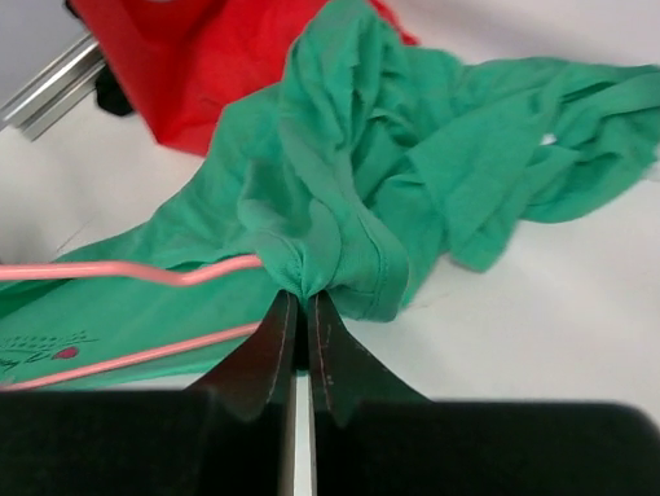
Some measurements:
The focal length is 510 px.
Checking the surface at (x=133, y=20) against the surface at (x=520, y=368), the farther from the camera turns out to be the surface at (x=133, y=20).
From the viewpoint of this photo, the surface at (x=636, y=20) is 430 mm away.
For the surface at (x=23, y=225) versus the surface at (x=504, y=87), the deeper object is the surface at (x=23, y=225).
